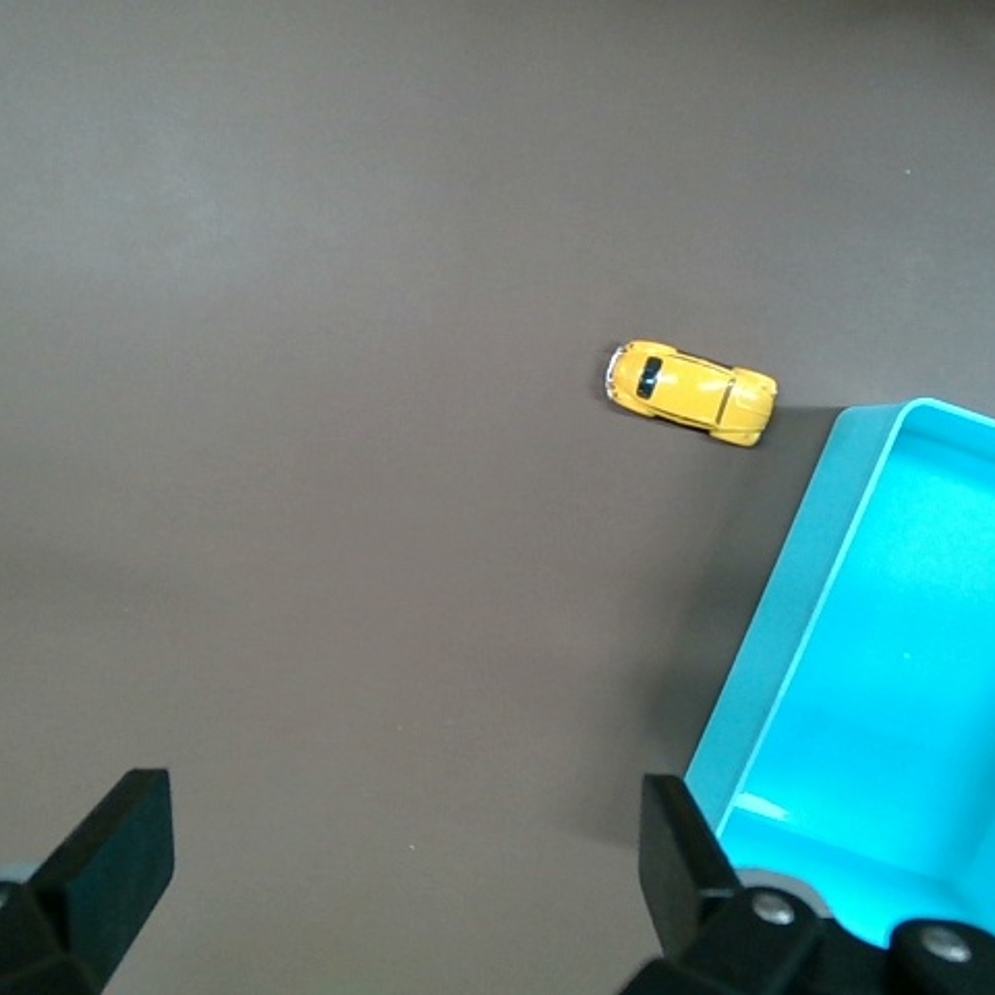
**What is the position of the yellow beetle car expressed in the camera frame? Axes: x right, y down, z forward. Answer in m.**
(0.120, -0.075, 0.506)

